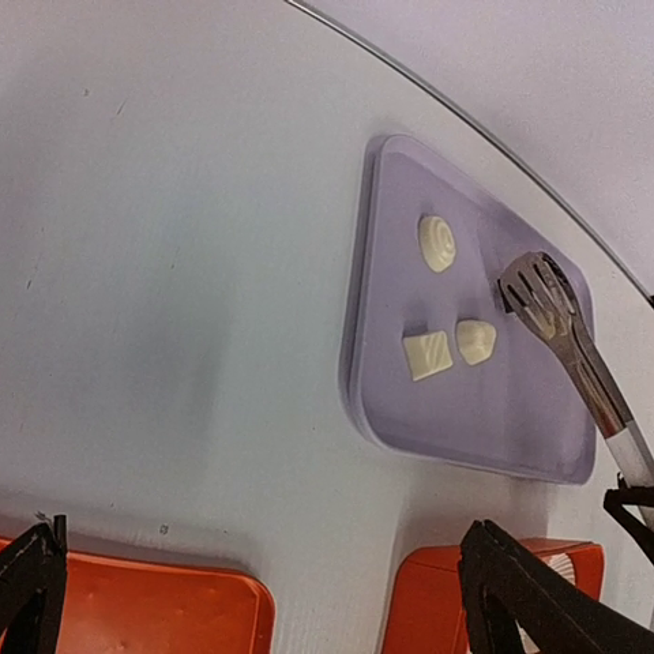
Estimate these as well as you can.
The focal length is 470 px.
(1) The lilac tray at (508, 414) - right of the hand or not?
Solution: Yes
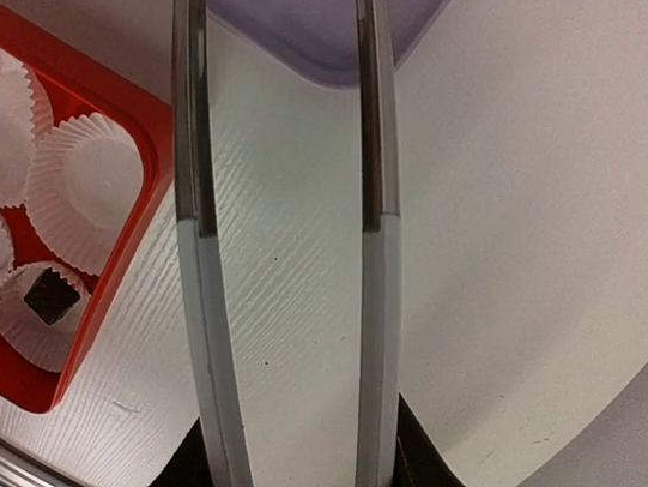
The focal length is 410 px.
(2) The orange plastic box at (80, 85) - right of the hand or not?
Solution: No
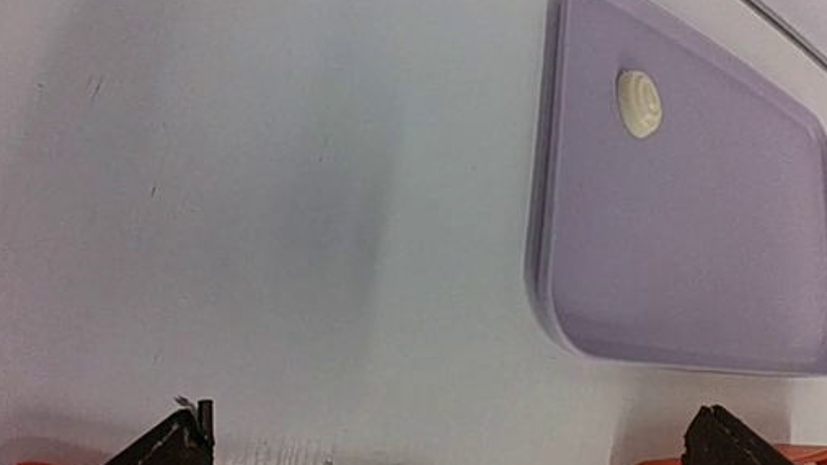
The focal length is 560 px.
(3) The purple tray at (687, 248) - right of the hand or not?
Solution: Yes
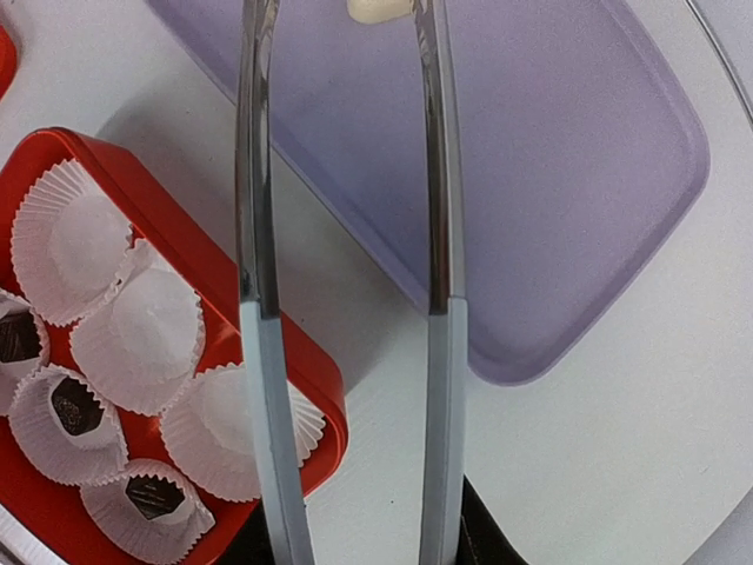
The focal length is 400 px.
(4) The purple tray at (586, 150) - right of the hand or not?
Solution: Yes
